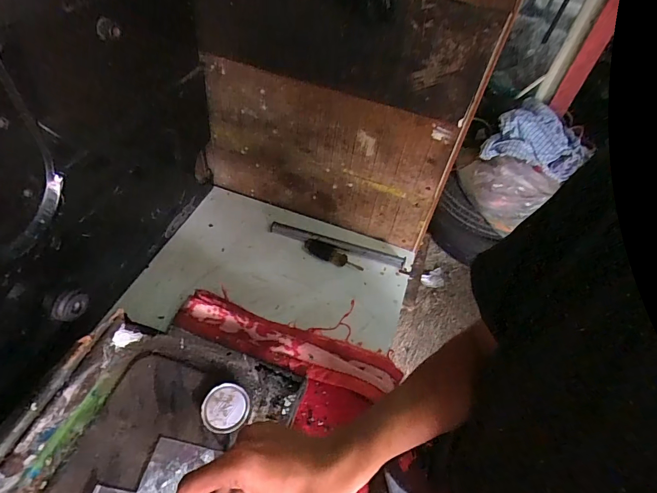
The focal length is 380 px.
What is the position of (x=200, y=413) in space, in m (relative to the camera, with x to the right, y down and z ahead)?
(-0.201, 0.262, 0.599)

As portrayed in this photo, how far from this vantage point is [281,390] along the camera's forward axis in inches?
24.85

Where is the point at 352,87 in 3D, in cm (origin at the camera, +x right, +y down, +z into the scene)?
(4.4, -28.7, 68.9)

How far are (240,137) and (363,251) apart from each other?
39.6cm

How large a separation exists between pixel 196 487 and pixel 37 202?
47.2 centimetres

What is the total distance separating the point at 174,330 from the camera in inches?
26.46

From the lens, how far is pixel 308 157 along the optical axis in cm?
84.5

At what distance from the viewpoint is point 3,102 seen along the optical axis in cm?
44.8

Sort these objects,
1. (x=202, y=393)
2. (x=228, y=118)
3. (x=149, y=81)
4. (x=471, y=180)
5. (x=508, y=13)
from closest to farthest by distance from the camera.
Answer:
(x=508, y=13)
(x=202, y=393)
(x=149, y=81)
(x=228, y=118)
(x=471, y=180)

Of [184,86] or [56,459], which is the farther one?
[184,86]

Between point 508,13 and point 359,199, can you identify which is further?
point 359,199

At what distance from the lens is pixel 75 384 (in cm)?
60.1

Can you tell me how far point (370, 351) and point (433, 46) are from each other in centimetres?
55.8

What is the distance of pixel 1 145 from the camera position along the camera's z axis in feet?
1.53

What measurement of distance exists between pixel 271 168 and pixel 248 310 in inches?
13.39

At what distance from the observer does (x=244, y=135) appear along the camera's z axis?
892 mm

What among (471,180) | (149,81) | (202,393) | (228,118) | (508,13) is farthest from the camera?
(471,180)

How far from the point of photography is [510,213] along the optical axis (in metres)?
1.42

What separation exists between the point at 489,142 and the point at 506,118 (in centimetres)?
9.8

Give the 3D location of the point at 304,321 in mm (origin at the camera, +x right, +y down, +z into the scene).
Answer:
(-50, 159, 802)

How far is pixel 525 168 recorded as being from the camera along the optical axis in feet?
4.43

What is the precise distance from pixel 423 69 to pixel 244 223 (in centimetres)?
53.6
